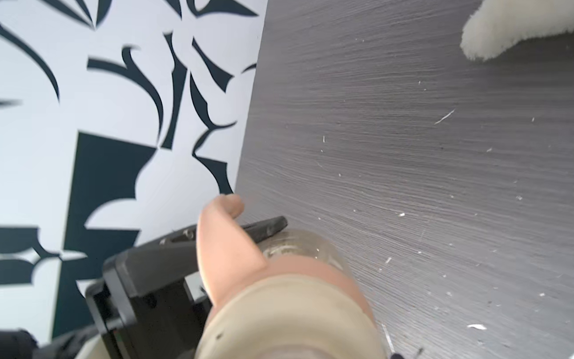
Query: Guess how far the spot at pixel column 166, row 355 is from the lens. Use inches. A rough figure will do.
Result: approx. 6 inches
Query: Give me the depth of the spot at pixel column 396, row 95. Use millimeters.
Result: approx. 393 millimeters
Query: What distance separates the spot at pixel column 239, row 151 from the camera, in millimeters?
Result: approx. 747 millimeters
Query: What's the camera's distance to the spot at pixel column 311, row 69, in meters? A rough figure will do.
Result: approx. 0.53 meters
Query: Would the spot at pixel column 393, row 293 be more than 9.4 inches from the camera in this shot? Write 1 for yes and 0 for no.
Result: 1
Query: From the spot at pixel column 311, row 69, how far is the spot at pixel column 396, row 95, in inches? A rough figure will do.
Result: approx. 7 inches
